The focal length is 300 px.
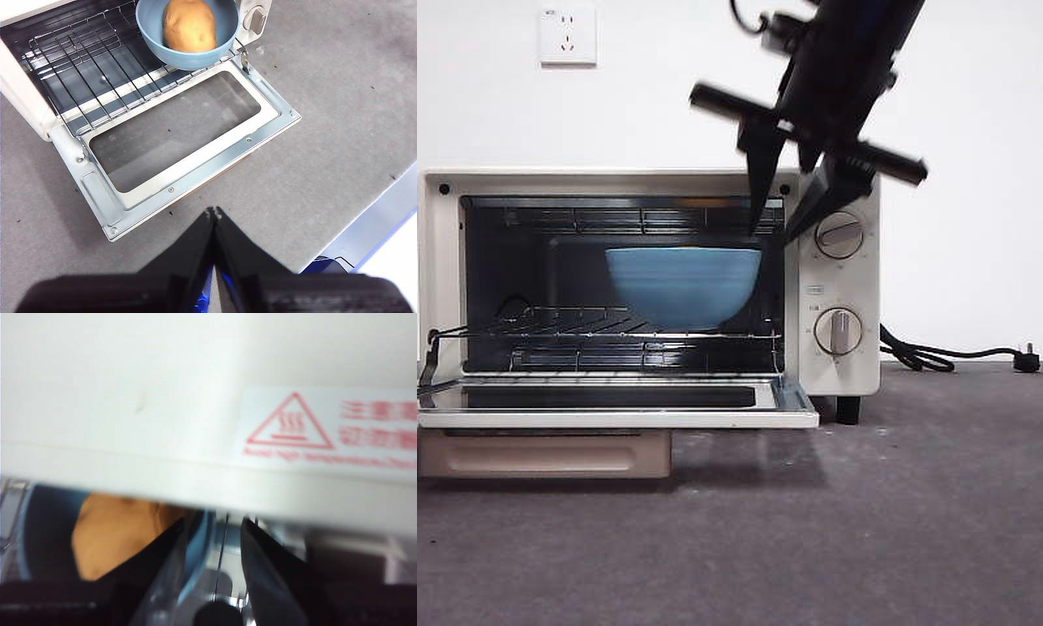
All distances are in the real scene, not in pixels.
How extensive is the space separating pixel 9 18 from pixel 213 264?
0.850 ft

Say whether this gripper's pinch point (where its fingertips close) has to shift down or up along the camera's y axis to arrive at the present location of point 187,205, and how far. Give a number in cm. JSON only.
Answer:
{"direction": "down", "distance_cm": 3.5}

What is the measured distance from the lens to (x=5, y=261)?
347 millimetres

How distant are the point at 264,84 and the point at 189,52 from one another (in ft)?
0.442

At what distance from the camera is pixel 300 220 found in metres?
0.392

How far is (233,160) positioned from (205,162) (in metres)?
0.036

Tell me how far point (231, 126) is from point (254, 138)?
0.218ft

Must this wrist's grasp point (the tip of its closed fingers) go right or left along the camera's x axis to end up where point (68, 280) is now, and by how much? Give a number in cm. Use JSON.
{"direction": "left", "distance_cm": 2.8}

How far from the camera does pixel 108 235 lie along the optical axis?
1.051 ft

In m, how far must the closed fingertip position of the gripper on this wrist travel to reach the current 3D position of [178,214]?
0.270

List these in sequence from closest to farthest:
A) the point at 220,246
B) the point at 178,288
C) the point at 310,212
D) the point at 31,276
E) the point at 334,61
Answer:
the point at 178,288 < the point at 220,246 < the point at 31,276 < the point at 310,212 < the point at 334,61

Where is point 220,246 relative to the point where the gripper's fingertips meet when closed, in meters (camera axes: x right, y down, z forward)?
(0.001, 0.000, -0.024)

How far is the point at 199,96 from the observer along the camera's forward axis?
1.546 ft

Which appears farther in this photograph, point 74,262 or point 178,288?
point 74,262

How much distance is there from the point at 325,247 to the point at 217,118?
235 millimetres

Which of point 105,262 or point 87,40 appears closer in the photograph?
point 105,262

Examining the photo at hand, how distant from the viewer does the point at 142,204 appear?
0.340 meters

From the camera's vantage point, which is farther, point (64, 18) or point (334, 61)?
point (334, 61)

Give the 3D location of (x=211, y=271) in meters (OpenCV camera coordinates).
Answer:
(-0.001, 0.044, 0.114)

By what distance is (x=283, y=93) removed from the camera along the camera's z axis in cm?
48.4

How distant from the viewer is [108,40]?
461mm

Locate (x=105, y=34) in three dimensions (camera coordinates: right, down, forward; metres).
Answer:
(-0.165, -0.189, 0.458)

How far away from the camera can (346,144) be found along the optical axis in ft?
1.469

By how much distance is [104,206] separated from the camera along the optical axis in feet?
1.095

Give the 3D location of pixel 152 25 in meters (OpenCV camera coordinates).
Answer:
(-0.078, -0.168, 0.378)

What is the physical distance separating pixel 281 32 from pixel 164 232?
410 millimetres

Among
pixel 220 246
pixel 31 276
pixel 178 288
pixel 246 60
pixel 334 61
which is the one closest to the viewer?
pixel 178 288
